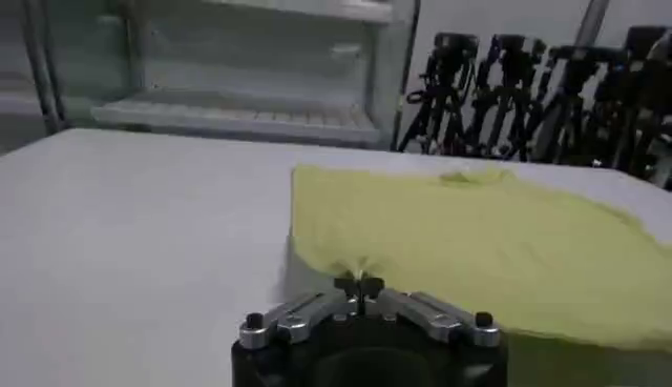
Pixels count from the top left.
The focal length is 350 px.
- Depth to the surface at (81, 362), please. A rough figure will do.
- 0.2 meters
- Tell me the distance from the viewpoint to the surface at (348, 78). A rough figure will do.
- 1.4 meters
- Who's closer to the camera, the surface at (447, 66) or the surface at (565, 370)?
- The surface at (565, 370)
- depth check: the surface at (231, 93) vs the surface at (14, 283), which is farther
- The surface at (231, 93)
